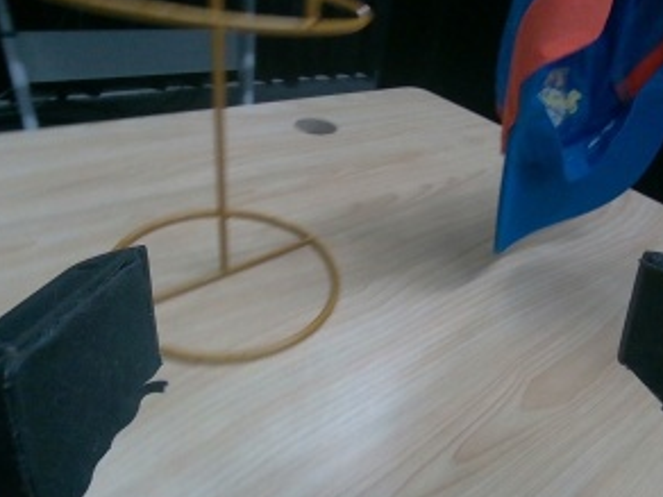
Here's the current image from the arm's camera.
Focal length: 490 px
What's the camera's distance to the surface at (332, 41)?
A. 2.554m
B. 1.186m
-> A. 2.554m
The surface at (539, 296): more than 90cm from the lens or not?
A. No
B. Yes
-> A. No
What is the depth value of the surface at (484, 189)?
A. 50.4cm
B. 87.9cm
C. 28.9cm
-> A. 50.4cm
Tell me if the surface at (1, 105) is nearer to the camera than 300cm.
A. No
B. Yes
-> B. Yes
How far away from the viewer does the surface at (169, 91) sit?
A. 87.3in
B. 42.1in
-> A. 87.3in
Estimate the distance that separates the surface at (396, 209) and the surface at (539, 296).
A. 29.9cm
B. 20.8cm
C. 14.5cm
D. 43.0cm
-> C. 14.5cm
